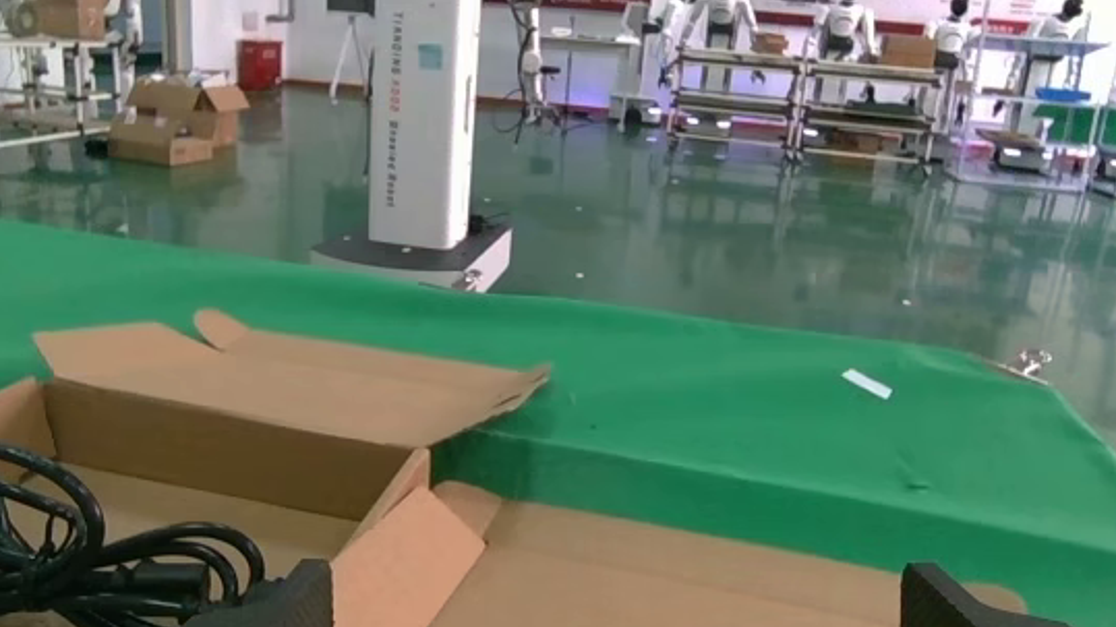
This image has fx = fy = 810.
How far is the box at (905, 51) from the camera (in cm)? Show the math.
Actual span ≈ 34.1 cm
Edge pixels: (883, 49), (935, 54)
Apparent span = √((935 − 883)² + (54 − 49)²) = 52 px
Distance = focal length × actual span ÷ apparent span = 810 × 34.1 ÷ 52 = 531.2 cm
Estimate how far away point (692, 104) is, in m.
5.876
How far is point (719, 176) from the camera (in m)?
5.152
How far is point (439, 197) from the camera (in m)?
2.608
